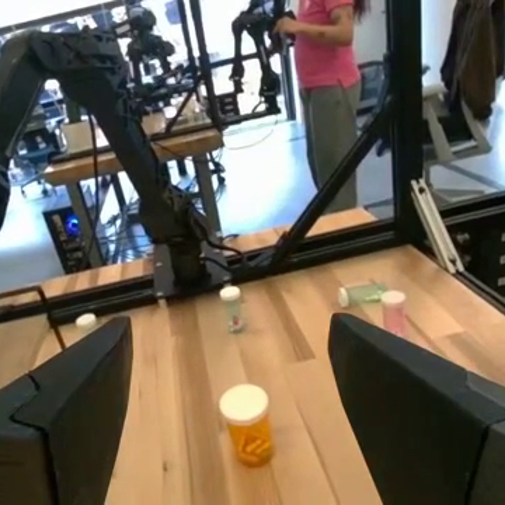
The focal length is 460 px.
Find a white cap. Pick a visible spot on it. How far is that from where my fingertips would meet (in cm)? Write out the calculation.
Where the fingertips would meet: pixel (230, 336), depth: about 11.0 cm
White cap: pixel (244, 400), depth: about 42.0 cm
Forward = object depth - fingertip depth = 42.0 - 11.0 = 31.0 cm
Right of the fingertips: about 4.2 cm
Down from the fingertips: about 11.4 cm
Distance = sqrt(forward^2 + right^2 + down^2) = sqrt(31.0^2 + 4.2^2 + 11.4^2) = 33.3 cm
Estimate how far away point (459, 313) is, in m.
0.56
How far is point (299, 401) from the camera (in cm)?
49.1
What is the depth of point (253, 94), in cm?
229.1
